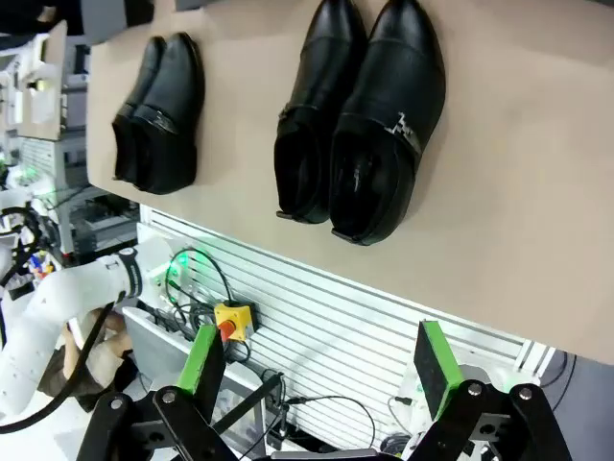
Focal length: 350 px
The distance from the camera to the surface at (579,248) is 11.3 inches.
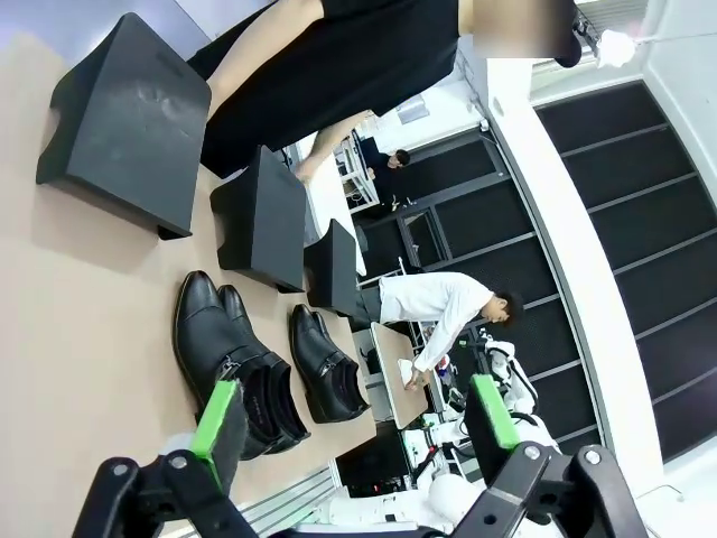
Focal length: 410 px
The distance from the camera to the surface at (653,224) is 129.3 inches.
